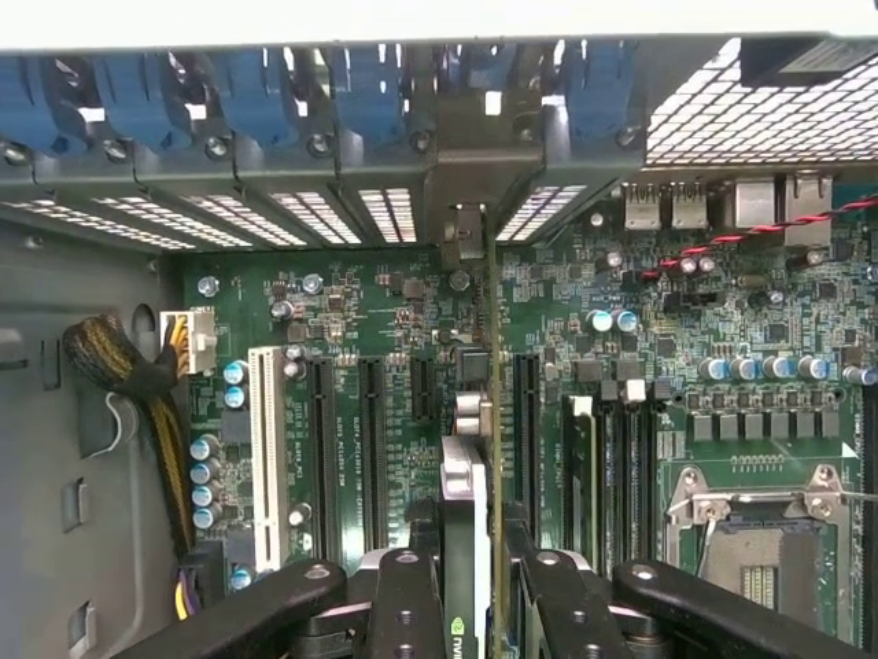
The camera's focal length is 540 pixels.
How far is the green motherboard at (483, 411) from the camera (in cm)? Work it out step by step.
Real size ≈ 27.4 cm
Edge pixels: (190, 399), (863, 428)
Size in pixels = sqrt((863 - 190)^2 + (428 - 399)^2) = 674 px
Distance from the camera = focal length * real size / size in pixels = 540 * 27.4 / 674 = 22.0 cm
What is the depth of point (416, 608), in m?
0.08
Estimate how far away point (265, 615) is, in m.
0.08
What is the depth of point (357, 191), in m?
0.12
